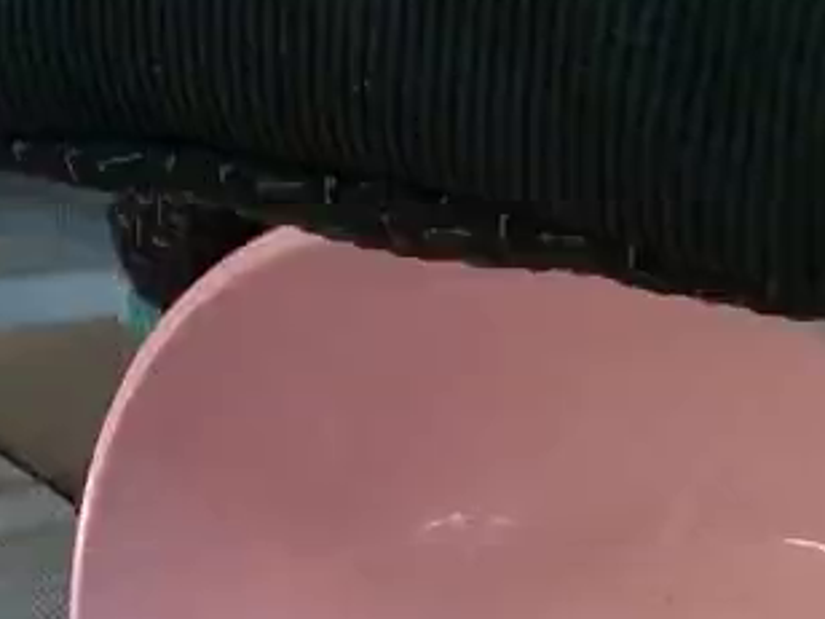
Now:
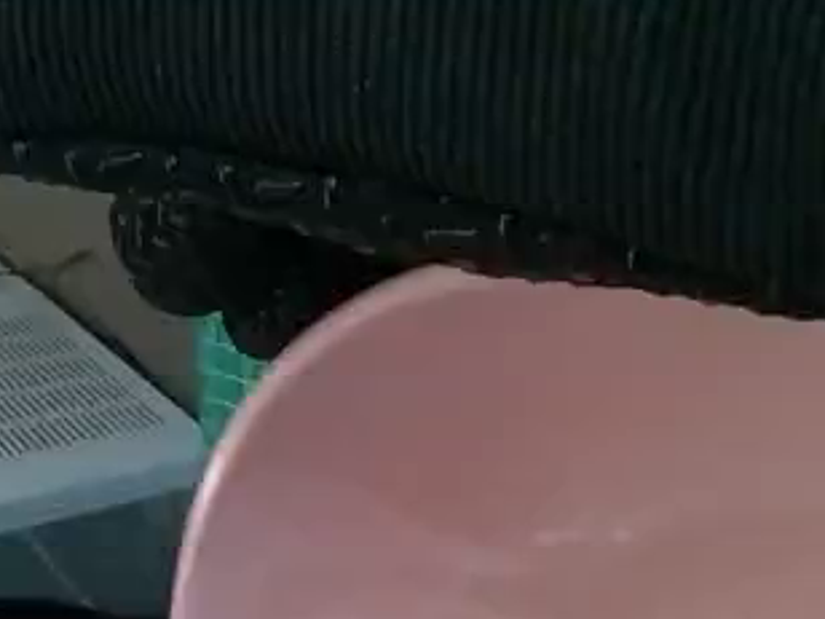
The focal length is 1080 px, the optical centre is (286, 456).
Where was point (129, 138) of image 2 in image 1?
on the gripper
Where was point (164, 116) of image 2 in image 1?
on the gripper
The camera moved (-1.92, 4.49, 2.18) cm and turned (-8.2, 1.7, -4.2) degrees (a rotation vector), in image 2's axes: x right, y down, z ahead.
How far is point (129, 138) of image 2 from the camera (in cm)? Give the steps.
Match in image 1: it moves with the camera, so can't triangulate
Depth: about 6.8 cm
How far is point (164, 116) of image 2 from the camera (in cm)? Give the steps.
Match in image 1: it moves with the camera, so can't triangulate
Depth: about 6.6 cm
